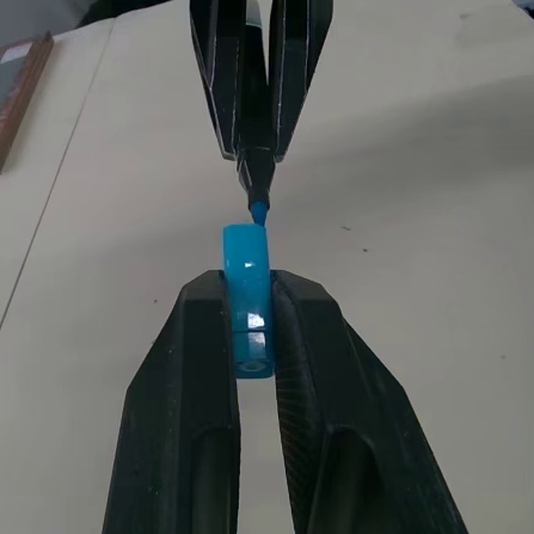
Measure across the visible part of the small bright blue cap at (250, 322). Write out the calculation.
True span ≈ 3.2 cm
Edges: (242, 223), (256, 378)
Apparent span = √((256 - 242)² + (378 - 223)²) = 156 px
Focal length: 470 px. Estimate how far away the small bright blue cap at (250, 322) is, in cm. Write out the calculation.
Depth = focal length · true span / apparent span = 470 · 3.2 / 156 = 9.6 cm
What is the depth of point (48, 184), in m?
0.37
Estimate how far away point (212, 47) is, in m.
0.12
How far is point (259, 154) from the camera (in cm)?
12.2
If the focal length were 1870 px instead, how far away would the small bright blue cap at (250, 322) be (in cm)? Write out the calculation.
Depth = focal length · true span / apparent span = 1870 · 3.2 / 156 = 38.4 cm
